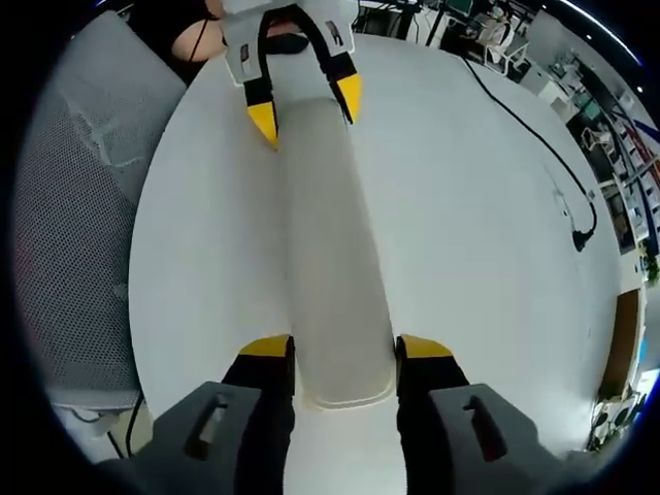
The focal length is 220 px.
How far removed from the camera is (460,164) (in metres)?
0.205

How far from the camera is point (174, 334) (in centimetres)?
12.3

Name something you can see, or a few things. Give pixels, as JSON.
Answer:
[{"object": "grey mesh chair", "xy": [77, 206]}]

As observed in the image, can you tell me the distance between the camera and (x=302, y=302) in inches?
4.57

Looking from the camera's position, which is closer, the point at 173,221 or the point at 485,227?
the point at 173,221

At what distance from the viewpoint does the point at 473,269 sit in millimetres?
166

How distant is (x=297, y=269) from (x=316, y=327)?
3.4cm

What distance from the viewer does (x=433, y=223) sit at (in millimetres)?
175

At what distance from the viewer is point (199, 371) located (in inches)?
4.60

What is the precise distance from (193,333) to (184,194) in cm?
12.3

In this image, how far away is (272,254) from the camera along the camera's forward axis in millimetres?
153

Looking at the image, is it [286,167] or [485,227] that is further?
[485,227]

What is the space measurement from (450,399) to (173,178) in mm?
258

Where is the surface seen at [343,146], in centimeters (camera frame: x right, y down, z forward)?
(0.2, -7.0, 15.3)

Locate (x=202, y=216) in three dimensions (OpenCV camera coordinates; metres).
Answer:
(-0.116, -0.021, 0.156)

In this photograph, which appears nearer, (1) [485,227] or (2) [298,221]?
(2) [298,221]

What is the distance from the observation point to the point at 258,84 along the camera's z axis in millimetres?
128

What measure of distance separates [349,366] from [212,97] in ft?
1.094
